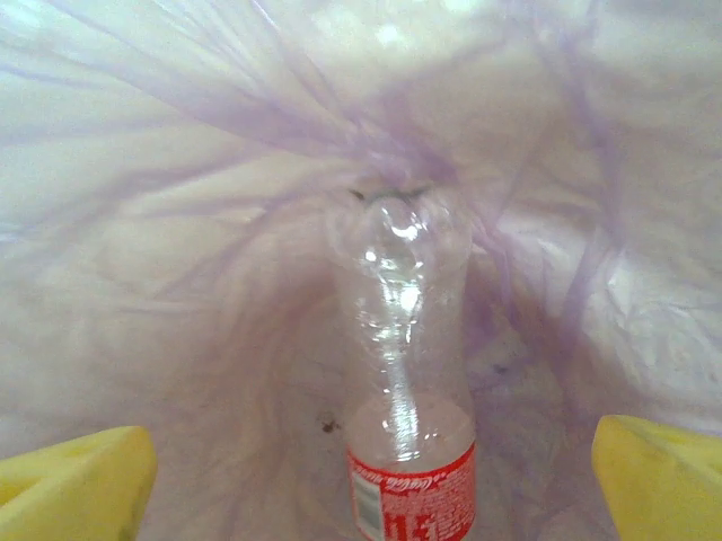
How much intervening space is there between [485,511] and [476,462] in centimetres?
3.4

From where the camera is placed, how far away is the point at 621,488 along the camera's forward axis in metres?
0.082

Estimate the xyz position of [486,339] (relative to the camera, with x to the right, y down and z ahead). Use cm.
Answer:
(9.5, 5.3, 34.2)

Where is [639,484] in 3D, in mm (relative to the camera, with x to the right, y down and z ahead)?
(49, 38, 77)

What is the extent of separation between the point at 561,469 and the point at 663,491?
0.285 meters

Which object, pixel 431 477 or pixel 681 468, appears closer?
pixel 681 468

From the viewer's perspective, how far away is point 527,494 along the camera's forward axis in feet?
1.043

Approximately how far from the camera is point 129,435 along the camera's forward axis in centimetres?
8.0

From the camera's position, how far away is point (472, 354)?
0.341m

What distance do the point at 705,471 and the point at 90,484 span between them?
0.311ft

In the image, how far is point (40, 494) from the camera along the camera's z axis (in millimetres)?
62

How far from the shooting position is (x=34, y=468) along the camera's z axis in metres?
0.068

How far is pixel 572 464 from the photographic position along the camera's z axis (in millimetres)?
317

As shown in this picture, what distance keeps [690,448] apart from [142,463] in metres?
0.097

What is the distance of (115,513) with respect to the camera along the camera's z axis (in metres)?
0.074
